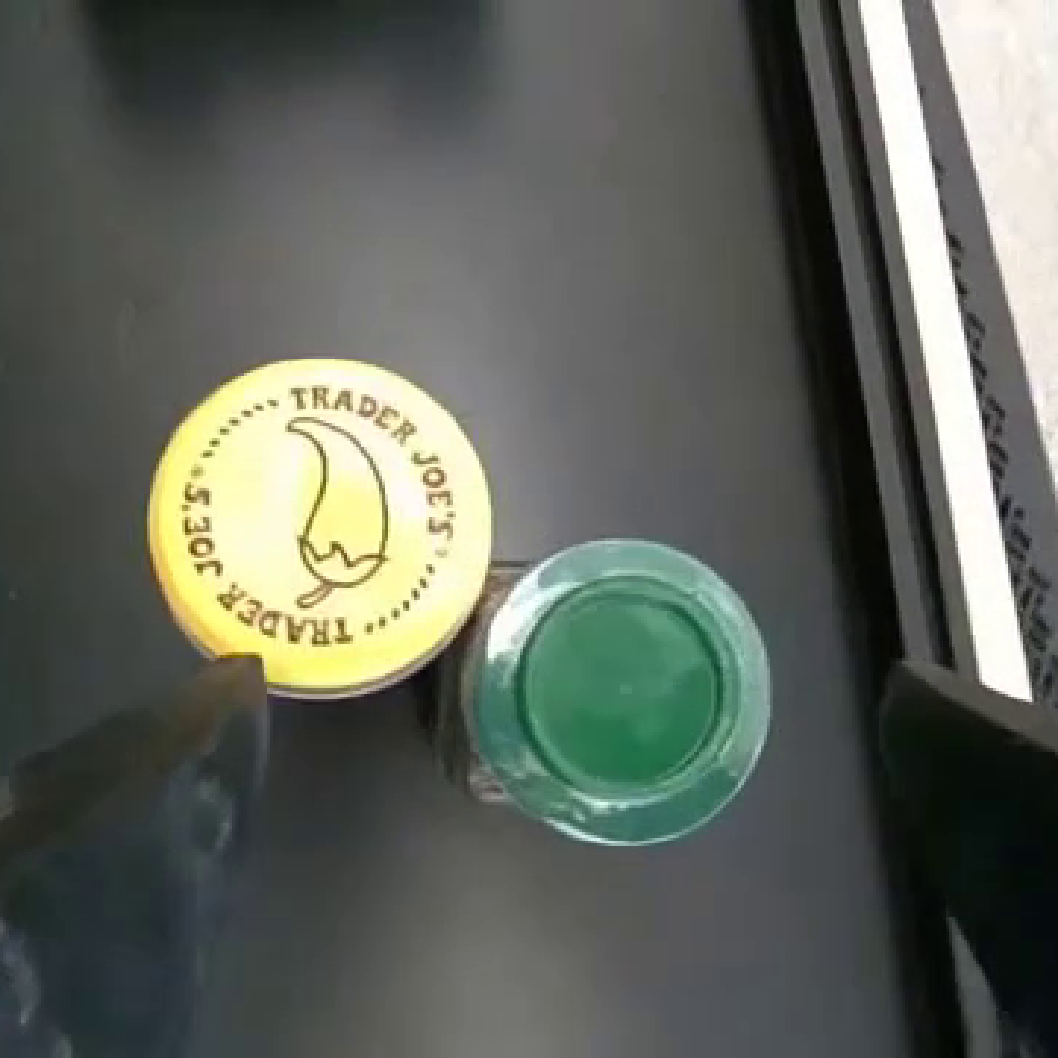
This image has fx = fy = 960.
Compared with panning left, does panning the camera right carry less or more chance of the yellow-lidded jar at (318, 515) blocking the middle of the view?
less

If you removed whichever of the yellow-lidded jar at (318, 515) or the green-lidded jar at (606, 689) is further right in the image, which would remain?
the yellow-lidded jar

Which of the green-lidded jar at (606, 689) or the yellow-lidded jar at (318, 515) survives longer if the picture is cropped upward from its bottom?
the yellow-lidded jar

